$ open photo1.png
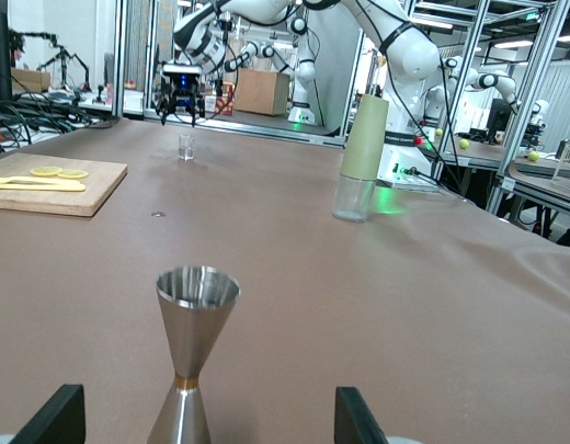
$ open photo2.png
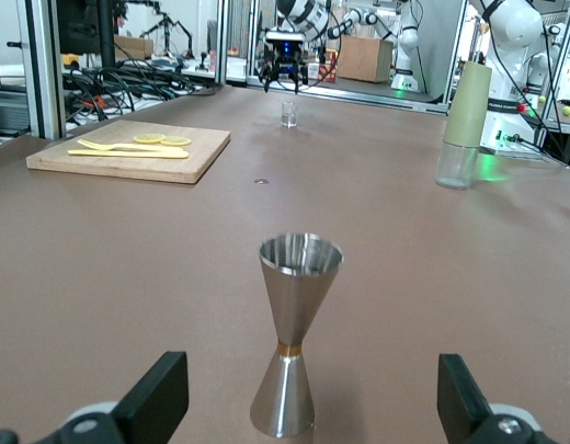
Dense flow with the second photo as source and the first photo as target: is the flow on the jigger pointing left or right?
left
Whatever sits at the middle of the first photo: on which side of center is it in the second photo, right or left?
right
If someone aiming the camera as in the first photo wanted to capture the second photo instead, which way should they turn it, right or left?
left
